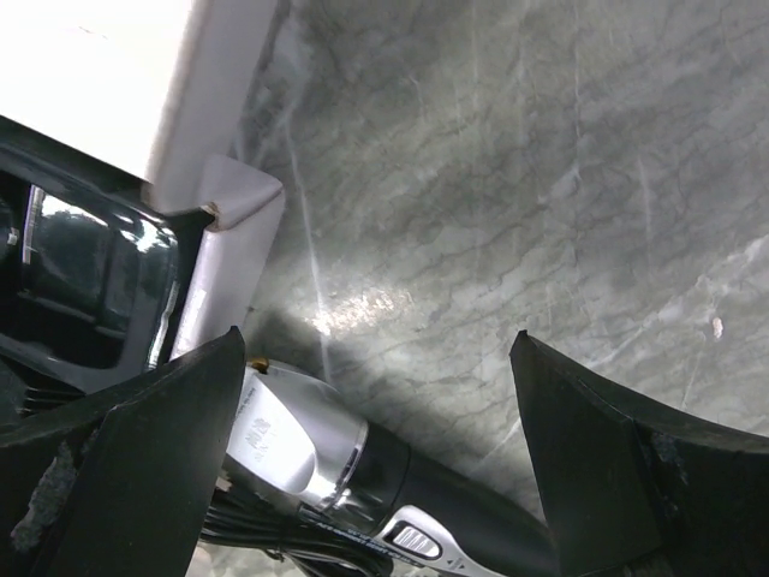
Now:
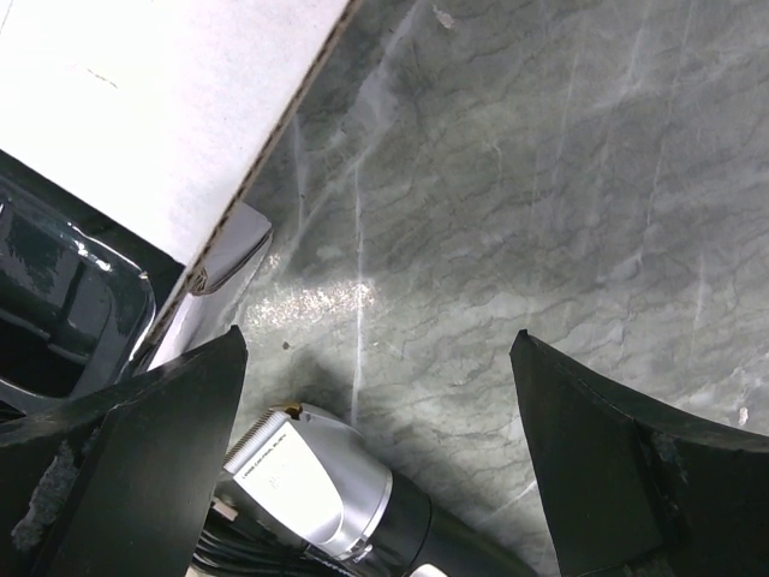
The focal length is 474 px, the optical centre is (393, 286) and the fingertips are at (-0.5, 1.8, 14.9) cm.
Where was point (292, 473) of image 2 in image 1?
[268, 429]
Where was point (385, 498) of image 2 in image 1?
[359, 445]
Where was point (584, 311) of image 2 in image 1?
[532, 236]
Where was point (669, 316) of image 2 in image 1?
[619, 230]
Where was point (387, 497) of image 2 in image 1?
[361, 444]
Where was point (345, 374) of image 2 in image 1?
[311, 331]
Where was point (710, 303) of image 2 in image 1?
[659, 210]
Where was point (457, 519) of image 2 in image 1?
[445, 469]
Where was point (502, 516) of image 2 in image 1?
[491, 463]
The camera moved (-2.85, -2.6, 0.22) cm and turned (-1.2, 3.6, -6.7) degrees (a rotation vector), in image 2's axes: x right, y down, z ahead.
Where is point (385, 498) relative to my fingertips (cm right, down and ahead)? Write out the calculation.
Same point in image 1: (359, 445)
Lens distortion: small
Corrected for the turn = (359, 445) rotated by (1.2, -3.6, 6.7) degrees = (311, 428)
Disparity in x = 311 - 385 = -74 px
Pixels from centre = 311 - 393 = -82 px
Depth = (focal length * move right - pixels from centre * move ahead) / disparity = (474 * (-2.85) - (-82) * 0.22) / (-74) = (-1350.9 - (-18.04)) / (-74) = -1332.86 / (-74) = 18.0 cm
Right of the camera = (x - centre x) * depth / focal length = (385 - 393) * 18.0 / 474 = -0.3 cm
Down from the camera = (y - centre y) * depth / focal length = (498 - 286) * 18.0 / 474 = 8.1 cm
Offset = (right, down, depth) - fingertips = (-0.3, 8.1, 18.0) - (-0.5, 1.8, 14.9) = (0.2, 6.3, 3.1) cm
Between the fingers? no
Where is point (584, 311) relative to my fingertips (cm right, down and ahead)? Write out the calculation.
Same point in image 1: (532, 236)
Lens distortion: small
Corrected for the turn = (532, 236) rotated by (1.2, -3.6, 6.7) degrees = (506, 241)
Disparity in x = 506 - 584 = -78 px
Pixels from centre = 506 - 393 = 113 px
Depth = (focal length * move right - pixels from centre * move ahead) / disparity = (474 * (-2.85) - 113 * 0.22) / (-78) = (-1350.9 - 24.86) / (-78) = -1375.76 / (-78) = 17.6 cm
Right of the camera = (x - centre x) * depth / focal length = (584 - 393) * 17.6 / 474 = 7.1 cm
Down from the camera = (y - centre y) * depth / focal length = (311 - 286) * 17.6 / 474 = 0.9 cm
Offset = (right, down, depth) - fingertips = (7.1, 0.9, 17.6) - (-0.5, 1.8, 14.9) = (7.6, -0.9, 2.7) cm
Between the fingers? no
